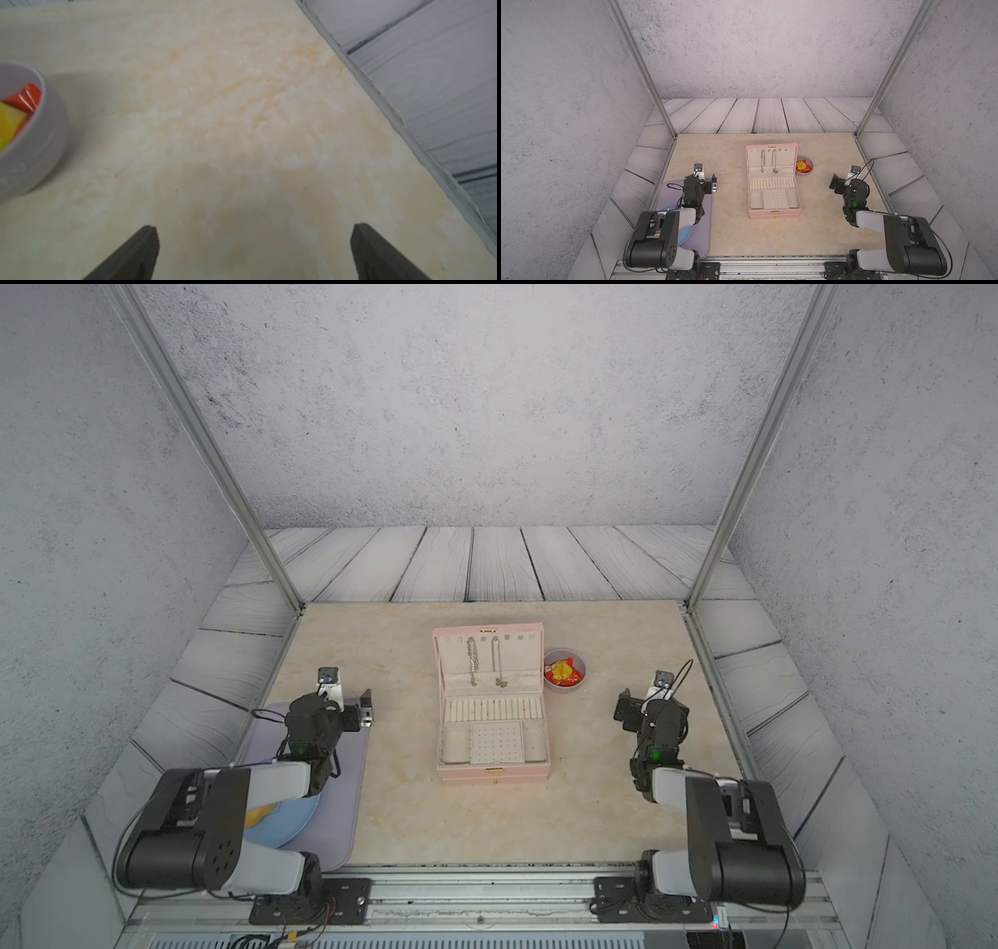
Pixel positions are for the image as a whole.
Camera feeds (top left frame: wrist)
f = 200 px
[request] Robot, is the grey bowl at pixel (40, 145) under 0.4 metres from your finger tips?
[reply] yes
